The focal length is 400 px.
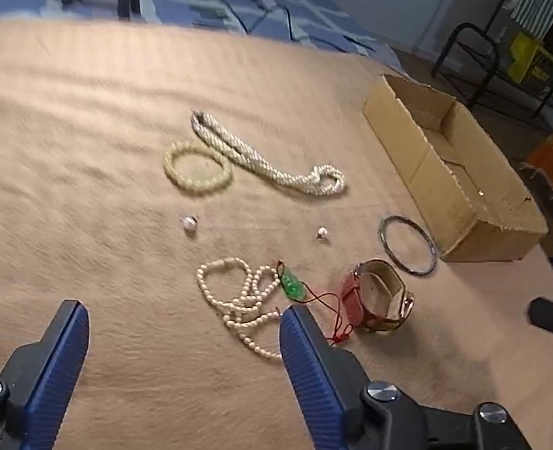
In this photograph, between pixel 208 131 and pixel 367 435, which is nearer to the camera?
pixel 367 435

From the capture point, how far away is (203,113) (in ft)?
1.26

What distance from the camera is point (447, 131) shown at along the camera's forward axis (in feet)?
1.92

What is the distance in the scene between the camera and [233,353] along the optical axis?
0.806 feet

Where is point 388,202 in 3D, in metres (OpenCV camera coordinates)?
(0.120, -0.023, 0.420)

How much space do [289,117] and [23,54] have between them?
30.7 centimetres

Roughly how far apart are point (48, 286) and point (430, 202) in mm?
366

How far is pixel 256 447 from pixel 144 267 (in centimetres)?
13.8

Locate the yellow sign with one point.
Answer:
(530, 58)

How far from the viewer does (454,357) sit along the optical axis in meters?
0.32

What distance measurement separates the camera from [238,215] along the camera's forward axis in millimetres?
323

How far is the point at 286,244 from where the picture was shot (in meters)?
0.32

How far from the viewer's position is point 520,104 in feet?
8.30

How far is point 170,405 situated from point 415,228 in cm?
30.1

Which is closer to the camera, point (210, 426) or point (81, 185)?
point (210, 426)

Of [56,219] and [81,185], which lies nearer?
[56,219]

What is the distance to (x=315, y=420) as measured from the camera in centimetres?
8.7

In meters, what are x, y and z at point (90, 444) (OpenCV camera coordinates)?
(-0.091, 0.119, 0.175)
